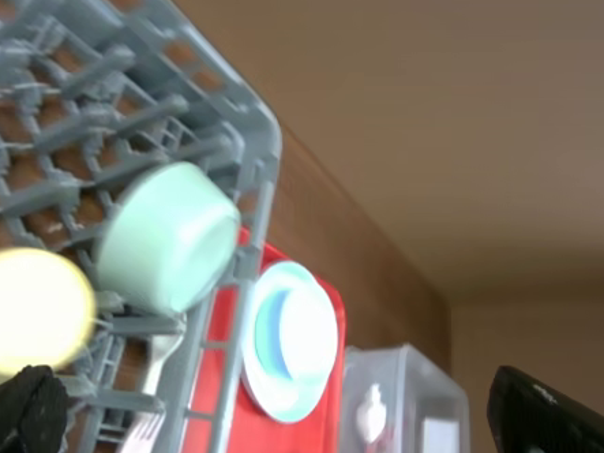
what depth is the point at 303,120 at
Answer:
Around 61.2 centimetres.
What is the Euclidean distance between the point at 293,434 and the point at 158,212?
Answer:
Around 36.9 centimetres.
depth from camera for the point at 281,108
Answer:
Around 59.7 centimetres.
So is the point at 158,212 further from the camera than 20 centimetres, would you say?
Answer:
Yes.
